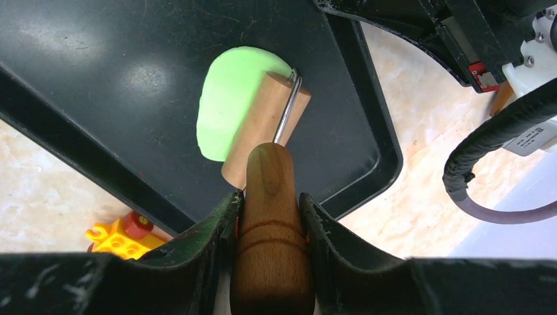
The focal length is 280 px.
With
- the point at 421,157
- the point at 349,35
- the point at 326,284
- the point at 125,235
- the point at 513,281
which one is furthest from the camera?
the point at 421,157

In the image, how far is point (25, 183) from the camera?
23.2 cm

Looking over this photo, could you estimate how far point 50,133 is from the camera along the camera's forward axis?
201mm

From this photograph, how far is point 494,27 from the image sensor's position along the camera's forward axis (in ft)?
0.421

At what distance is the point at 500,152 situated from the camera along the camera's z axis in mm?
404

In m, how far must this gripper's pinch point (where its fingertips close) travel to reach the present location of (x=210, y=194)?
0.158

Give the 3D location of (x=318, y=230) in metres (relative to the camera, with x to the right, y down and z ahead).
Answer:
(0.013, 0.024, 0.095)

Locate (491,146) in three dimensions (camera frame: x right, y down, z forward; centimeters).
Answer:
(8.6, -0.5, 11.4)

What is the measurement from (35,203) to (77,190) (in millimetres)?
36

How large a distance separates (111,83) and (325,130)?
0.191m

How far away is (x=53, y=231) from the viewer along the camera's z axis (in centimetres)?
26.4

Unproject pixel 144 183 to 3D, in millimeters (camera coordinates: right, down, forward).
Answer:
(-124, 22, 261)

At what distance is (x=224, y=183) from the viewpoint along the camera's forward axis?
0.946 feet

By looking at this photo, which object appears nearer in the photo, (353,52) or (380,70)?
(353,52)

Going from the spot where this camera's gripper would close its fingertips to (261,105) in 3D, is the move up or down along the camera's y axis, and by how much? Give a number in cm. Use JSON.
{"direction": "up", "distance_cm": 6.2}

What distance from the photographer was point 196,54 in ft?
0.706

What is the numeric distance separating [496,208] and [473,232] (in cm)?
5.9

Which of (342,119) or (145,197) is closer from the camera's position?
(145,197)

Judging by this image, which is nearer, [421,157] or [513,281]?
[513,281]

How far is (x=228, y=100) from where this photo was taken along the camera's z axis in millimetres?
241

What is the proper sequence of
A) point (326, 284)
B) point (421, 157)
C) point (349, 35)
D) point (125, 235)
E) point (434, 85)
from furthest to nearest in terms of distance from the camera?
point (421, 157) → point (434, 85) → point (125, 235) → point (349, 35) → point (326, 284)

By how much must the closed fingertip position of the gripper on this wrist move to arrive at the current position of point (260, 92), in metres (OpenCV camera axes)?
(-0.010, -0.072, 0.072)

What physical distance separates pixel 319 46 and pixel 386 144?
0.443 feet

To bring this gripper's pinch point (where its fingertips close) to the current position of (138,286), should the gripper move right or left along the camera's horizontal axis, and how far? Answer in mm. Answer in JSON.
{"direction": "left", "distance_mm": 18}

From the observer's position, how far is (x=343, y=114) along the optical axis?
0.284m

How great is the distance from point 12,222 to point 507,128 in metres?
0.356

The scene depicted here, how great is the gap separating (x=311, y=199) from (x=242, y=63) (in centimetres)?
14.3
